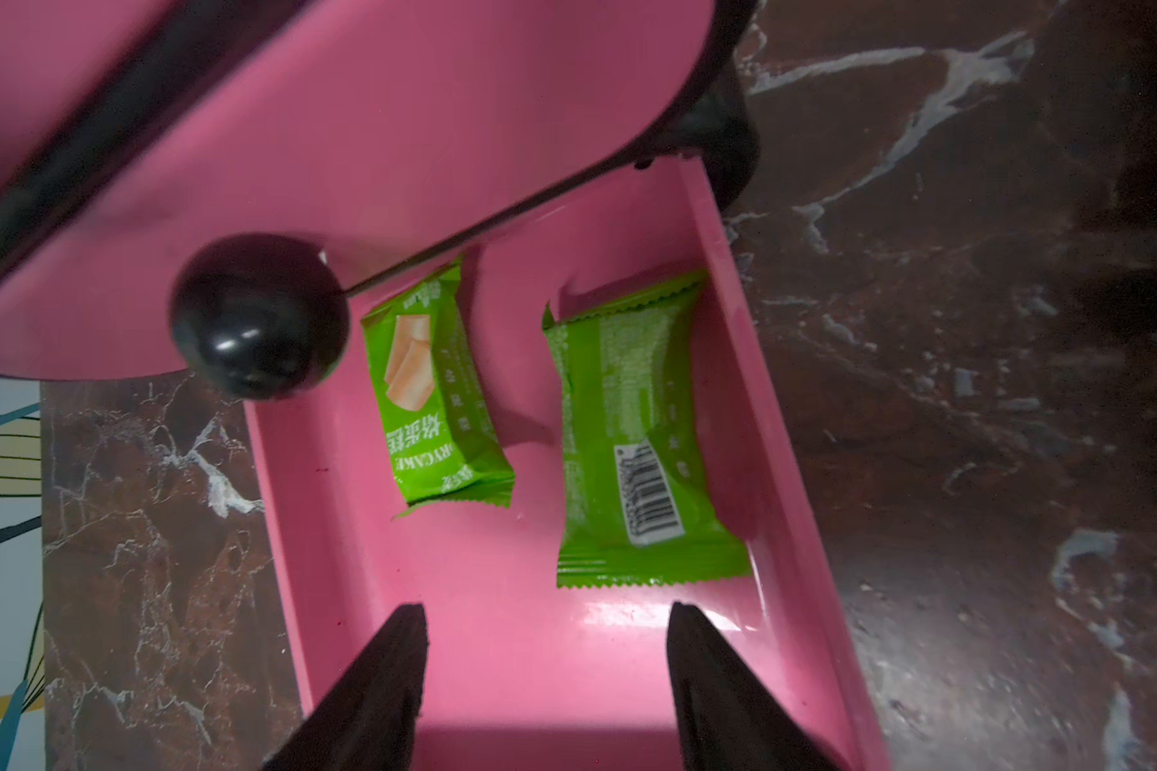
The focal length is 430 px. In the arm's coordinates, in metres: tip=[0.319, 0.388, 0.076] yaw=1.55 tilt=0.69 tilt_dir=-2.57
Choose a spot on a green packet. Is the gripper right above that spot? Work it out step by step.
Green packet: pixel (642, 534)
Going straight down, the gripper lands at: (595, 578)
Gap right in the image ~ 0.015 m
Gap up in the image ~ 0.014 m
Image right, in the arm's axes = (cos(yaw), sin(yaw)) = (cos(1.55), sin(1.55)) = (0.021, 1.000)
Image up, in the arm's axes = (-sin(yaw), cos(yaw)) = (-1.000, 0.021)
Move = gap right * image right + gap up * image up = 0.015 * (0.021, 1.000) + 0.014 * (-1.000, 0.021) = (-0.014, 0.015) m
Goal = tip + move = (0.319, 0.388) + (-0.014, 0.015) = (0.305, 0.403) m
Length of the move = sqrt((-0.014)**2 + 0.015**2) = 0.021 m
Lined up (within 0.02 m)? 0.021 >= 0.02, so no
